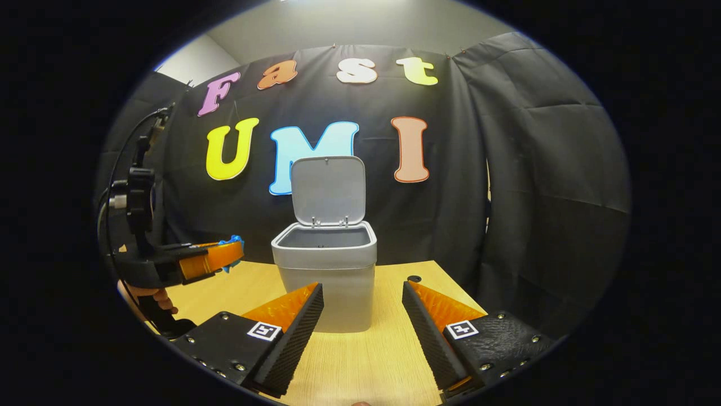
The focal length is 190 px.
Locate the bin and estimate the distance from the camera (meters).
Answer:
[326, 282], 0.271 meters

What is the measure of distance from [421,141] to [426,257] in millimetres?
567

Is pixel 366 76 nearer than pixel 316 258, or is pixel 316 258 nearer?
pixel 316 258

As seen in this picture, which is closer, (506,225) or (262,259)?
(506,225)

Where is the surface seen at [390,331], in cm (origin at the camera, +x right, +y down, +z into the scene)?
(6.5, 32.8, 32.3)

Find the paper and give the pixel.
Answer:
(235, 241)

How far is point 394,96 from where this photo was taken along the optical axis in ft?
2.007

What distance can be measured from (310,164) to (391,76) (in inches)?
25.52

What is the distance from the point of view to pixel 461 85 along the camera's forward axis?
0.587m

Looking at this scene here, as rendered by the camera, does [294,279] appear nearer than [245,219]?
Yes

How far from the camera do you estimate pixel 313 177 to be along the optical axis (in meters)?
0.426

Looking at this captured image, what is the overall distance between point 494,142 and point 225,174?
1152 mm

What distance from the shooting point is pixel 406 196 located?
2.271ft

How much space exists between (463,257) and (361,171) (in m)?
0.668

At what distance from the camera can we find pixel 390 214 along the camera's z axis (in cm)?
70.0

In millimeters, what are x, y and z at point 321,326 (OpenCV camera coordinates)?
(-92, 297, 306)

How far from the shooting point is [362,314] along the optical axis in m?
0.304

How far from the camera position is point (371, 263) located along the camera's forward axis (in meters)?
0.273

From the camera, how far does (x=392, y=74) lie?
1.968 ft
